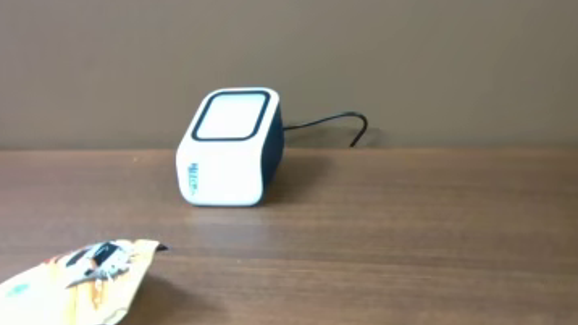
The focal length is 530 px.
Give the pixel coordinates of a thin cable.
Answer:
(349, 115)

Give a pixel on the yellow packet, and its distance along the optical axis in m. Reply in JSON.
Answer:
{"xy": [15, 324], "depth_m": 0.372}

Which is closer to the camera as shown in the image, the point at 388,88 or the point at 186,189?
the point at 186,189

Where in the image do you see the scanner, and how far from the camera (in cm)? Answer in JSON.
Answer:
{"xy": [231, 126], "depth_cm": 55.3}

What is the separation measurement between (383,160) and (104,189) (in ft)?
1.027

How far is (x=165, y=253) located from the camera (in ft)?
1.593

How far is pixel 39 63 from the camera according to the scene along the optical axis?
73.0cm

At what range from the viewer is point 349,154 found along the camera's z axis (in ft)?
2.026

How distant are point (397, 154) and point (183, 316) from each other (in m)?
0.308

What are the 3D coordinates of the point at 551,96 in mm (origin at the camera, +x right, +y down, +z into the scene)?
(296, -75, 553)

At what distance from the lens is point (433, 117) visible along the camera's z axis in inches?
23.80

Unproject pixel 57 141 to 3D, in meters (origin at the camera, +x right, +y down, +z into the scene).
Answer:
(-0.313, -0.029, 0.778)

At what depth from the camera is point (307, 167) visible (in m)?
0.605

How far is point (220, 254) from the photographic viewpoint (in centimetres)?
46.9

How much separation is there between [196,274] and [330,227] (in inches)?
4.81

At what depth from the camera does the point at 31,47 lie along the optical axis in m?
0.722

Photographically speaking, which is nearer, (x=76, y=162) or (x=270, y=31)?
(x=270, y=31)

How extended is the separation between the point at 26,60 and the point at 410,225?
1.809 ft

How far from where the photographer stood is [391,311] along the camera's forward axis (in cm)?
36.9

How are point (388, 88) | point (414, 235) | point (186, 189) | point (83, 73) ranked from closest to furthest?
point (414, 235), point (186, 189), point (388, 88), point (83, 73)
